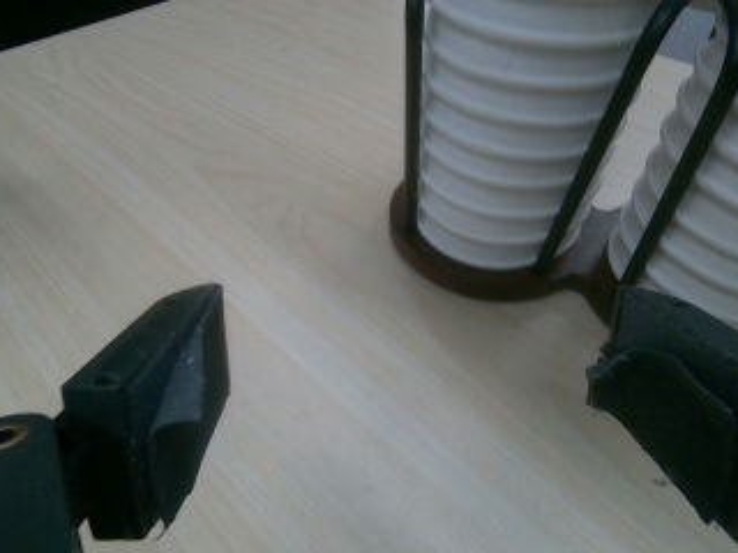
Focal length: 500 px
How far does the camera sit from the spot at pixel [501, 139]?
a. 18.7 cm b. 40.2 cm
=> a.
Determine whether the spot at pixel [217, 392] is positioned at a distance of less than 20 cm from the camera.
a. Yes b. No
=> a.
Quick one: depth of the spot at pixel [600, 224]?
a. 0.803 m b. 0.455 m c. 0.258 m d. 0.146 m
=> c.
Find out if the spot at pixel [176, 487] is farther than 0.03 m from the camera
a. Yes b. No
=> a.
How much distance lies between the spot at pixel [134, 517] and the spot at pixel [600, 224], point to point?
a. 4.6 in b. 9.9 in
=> b.
